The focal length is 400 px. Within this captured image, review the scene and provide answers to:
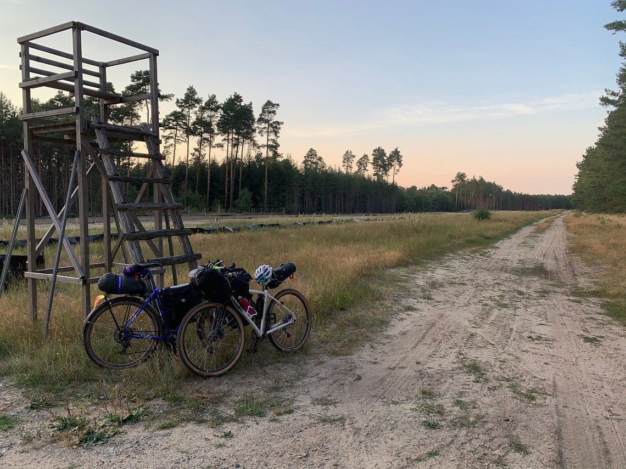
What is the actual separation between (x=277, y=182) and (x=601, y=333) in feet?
208

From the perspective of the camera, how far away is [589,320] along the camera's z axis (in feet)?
22.0

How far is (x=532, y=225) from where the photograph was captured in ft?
152

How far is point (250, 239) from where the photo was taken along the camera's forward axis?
14078 millimetres

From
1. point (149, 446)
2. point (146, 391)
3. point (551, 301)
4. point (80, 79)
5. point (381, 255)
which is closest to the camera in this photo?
point (149, 446)

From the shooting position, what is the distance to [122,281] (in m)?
3.92

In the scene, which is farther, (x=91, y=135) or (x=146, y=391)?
(x=91, y=135)

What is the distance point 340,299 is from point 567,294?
18.2 ft

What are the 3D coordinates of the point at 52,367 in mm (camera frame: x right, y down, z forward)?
(-2608, 1330, 3969)

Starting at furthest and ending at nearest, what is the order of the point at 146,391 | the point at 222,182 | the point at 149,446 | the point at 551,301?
the point at 222,182 → the point at 551,301 → the point at 146,391 → the point at 149,446

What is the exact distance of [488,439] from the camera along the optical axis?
119 inches

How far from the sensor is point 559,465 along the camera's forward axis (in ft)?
8.96

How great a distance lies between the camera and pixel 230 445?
2.91m

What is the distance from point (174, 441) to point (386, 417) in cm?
171

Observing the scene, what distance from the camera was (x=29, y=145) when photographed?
5328 millimetres

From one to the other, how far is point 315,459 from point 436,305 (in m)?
5.57

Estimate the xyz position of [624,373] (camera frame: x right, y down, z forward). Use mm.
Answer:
(3460, 1551, 4410)

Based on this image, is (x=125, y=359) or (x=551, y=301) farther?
(x=551, y=301)

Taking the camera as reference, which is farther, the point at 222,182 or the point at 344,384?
the point at 222,182

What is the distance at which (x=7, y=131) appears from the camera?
113ft

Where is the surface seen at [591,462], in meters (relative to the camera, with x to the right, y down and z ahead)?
(1.95, 1.59, 2.77)

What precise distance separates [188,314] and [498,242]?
21.6 meters

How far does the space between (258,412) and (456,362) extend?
2546 mm
